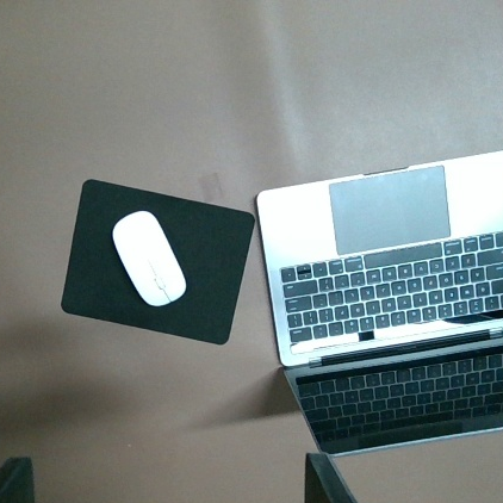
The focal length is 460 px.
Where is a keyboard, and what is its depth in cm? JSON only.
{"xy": [460, 277], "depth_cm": 54.1}
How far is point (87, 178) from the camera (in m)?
0.54
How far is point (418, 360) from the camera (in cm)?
51.3
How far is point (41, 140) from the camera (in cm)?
53.3
